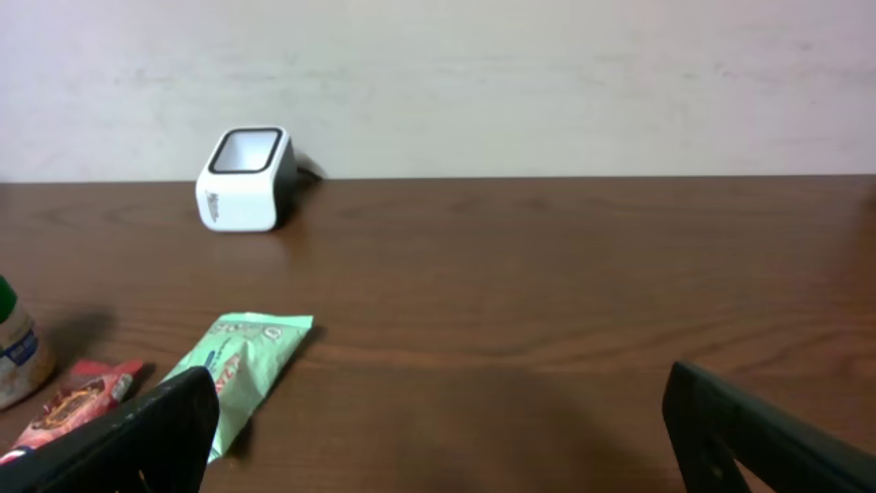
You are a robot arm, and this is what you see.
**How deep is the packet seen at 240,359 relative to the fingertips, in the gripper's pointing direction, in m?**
0.156 meters

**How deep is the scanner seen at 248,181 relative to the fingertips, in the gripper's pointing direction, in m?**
0.374 meters

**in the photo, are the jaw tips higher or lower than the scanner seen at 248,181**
lower

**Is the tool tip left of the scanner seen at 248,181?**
no

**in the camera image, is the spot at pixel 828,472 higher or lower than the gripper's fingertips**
lower

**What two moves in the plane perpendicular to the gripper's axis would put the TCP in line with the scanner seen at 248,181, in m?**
0.196 meters left and 0.060 meters down

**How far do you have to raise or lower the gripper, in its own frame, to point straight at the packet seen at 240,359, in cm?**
11.5 centimeters down

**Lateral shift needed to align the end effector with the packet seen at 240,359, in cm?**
12.6 centimeters left

